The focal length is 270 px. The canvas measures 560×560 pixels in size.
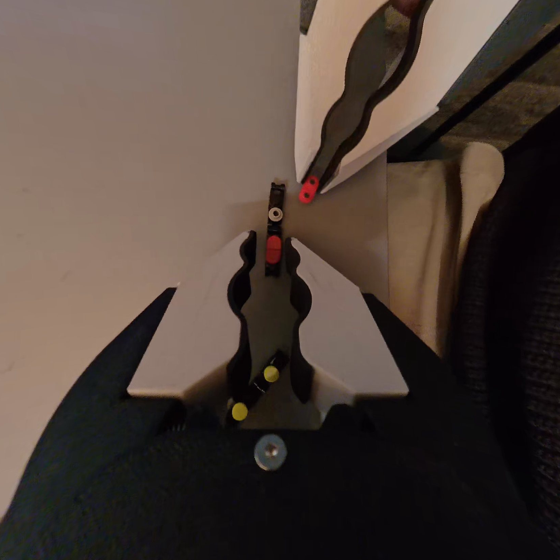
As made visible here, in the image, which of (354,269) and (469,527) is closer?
(469,527)

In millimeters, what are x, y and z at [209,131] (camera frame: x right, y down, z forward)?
(-41, -88, 155)

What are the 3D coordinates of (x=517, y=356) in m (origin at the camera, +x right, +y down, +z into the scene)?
(0.131, 0.041, 0.156)

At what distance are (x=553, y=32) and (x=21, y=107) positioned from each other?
82.0 centimetres

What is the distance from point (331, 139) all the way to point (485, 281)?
0.138m

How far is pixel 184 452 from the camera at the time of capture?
0.169 feet

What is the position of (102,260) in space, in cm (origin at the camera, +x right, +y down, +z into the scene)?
(-9.5, -1.1, 14.4)

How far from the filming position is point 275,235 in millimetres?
153

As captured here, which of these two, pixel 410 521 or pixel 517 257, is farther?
pixel 517 257

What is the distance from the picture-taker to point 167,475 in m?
0.049

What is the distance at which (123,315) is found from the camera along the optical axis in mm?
144

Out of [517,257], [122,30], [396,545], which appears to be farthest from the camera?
[517,257]

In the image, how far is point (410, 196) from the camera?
238 millimetres

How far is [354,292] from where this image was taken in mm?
96

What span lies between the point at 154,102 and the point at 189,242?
0.084 metres

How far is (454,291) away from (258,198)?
6.49 inches

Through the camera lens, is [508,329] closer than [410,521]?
No

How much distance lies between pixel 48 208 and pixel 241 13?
0.162 m

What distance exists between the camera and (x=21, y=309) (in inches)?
5.41

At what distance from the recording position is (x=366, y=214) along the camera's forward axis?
166 millimetres

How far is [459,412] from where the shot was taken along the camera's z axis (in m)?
0.063

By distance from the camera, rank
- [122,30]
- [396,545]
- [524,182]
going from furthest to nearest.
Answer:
[524,182] > [122,30] > [396,545]

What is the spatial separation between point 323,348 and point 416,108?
0.107 meters
